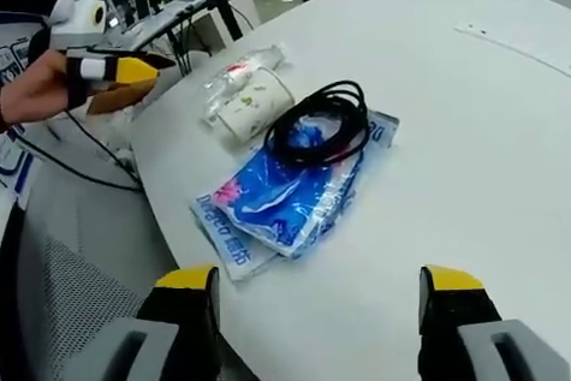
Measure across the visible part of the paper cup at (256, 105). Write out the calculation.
Real size ≈ 8.3 cm
Edge pixels: (231, 131), (281, 81)
Size in the image = √((281 - 231)² + (131 - 81)²) = 71 px
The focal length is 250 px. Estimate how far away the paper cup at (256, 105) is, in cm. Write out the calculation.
Depth = focal length · real size / size in the image = 250 · 8.3 / 71 = 29.2 cm
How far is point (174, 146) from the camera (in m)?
0.355
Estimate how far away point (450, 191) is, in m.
0.205
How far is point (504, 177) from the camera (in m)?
0.195
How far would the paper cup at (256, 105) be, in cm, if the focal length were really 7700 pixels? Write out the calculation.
Depth = focal length · real size / size in the image = 7700 · 8.3 / 71 = 900.1 cm
